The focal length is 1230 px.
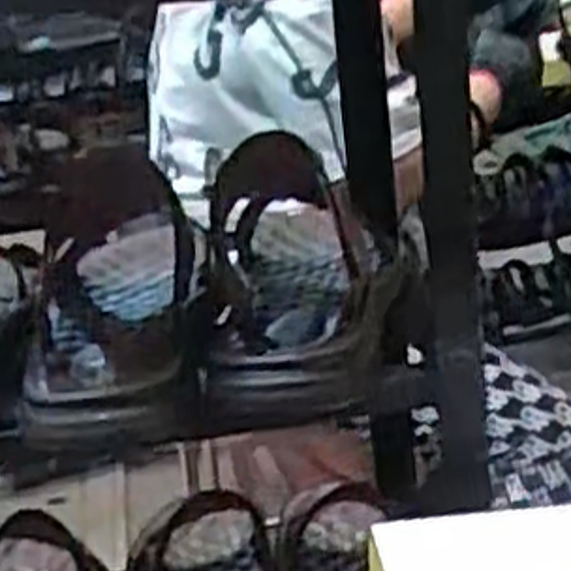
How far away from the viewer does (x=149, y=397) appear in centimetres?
60.6

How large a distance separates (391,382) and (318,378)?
0.241 feet

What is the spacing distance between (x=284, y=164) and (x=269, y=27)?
1.770 ft

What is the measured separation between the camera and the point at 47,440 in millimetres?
632

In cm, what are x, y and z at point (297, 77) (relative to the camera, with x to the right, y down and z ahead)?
(1.3, -21.5, 129.9)

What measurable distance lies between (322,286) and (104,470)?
4.899 feet

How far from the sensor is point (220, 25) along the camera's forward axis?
1.31 meters

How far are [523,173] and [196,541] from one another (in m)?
1.67

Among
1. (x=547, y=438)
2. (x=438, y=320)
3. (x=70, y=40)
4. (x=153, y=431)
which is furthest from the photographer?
(x=70, y=40)

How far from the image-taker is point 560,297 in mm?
2623

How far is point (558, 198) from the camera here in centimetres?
236.1

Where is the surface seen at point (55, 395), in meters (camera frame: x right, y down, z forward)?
(-0.113, 0.054, 0.613)

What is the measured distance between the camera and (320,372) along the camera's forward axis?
628 millimetres

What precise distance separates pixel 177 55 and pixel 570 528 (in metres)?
0.93

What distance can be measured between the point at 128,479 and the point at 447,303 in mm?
1567

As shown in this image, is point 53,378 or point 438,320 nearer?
point 53,378

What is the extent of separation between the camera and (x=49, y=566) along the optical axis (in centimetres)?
88.7

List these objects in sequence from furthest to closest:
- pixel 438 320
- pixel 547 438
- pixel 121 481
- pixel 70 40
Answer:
pixel 121 481, pixel 70 40, pixel 547 438, pixel 438 320

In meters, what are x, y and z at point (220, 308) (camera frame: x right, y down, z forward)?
(-0.039, 0.014, 0.744)

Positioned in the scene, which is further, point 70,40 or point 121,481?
point 121,481

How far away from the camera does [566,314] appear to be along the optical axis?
2637 mm

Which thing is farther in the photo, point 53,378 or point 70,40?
point 70,40

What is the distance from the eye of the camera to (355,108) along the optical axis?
1.05m
